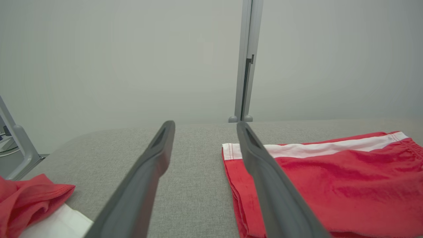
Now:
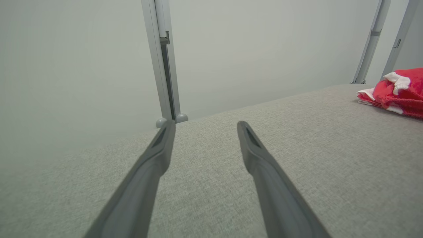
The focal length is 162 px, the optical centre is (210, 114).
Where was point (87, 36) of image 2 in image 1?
[202, 55]
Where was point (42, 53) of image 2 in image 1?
[175, 63]
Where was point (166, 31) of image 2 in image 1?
[252, 54]
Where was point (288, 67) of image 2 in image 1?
[354, 91]
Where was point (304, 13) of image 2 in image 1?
[378, 44]
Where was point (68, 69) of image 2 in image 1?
[186, 74]
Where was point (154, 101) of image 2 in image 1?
[231, 102]
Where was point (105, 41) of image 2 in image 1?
[211, 59]
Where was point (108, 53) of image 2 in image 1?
[211, 67]
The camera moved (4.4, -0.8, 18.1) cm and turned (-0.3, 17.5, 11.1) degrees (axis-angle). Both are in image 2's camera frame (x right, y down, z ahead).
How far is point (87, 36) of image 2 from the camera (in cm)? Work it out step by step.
Same point in image 1: (202, 55)
Lens distortion: too large to triangulate
Estimated depth ≈ 37.1 cm
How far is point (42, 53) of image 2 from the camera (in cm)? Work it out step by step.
Same point in image 1: (175, 63)
Lens distortion: too large to triangulate
Estimated depth ≈ 34.6 cm
